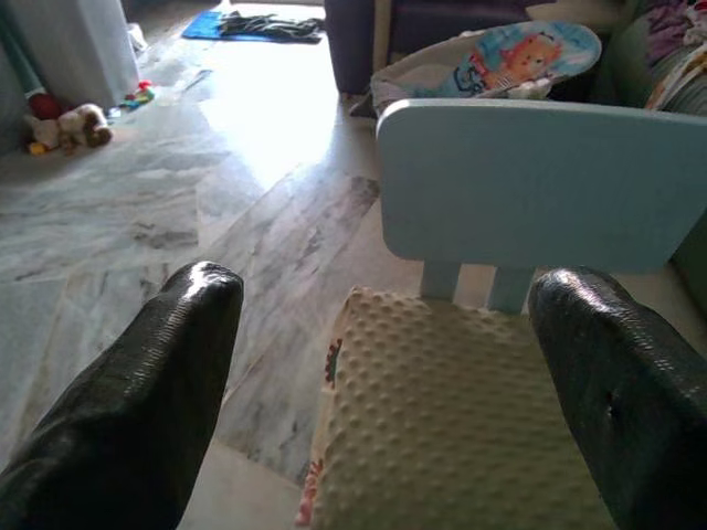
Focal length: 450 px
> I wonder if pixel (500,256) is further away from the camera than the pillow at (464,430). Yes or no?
yes
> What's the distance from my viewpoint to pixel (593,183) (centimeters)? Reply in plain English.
Pixel (593,183) has a depth from the camera of 49.0cm.
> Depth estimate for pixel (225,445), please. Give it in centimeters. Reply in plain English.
Pixel (225,445) is at a depth of 87.1cm.
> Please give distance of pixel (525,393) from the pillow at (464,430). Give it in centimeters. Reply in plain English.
The 3D distance between pixel (525,393) and the pillow at (464,430) comes to 8.4cm.
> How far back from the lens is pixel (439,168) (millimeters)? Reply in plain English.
The distance from the camera to pixel (439,168) is 491mm.
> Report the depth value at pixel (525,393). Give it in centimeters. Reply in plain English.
The range from the camera to pixel (525,393) is 49.3cm.
